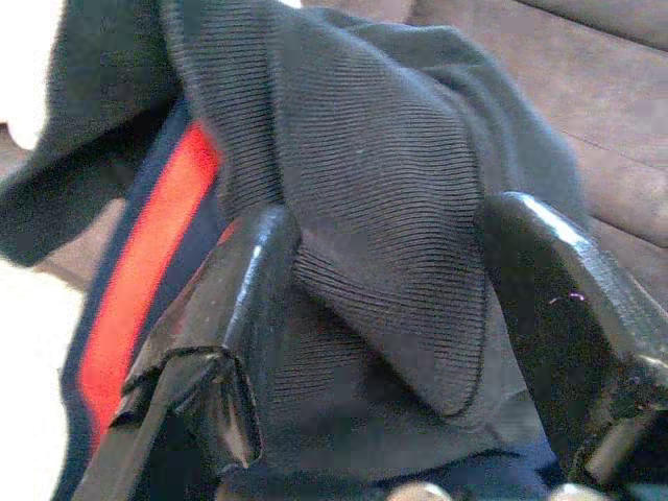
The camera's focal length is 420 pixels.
[INFO] distant one of the spot at pixel (229, 197), the spot at pixel (582, 359): The spot at pixel (229, 197).
[INFO] depth of the spot at pixel (542, 17): 30 inches.
[INFO] the dark garment near (386, 177) distance from viewpoint: 4 inches.
[INFO] camera distance the spot at pixel (400, 77) minus the spot at pixel (73, 96): 1 inch.
[INFO] depth to the spot at pixel (176, 173): 4 inches.
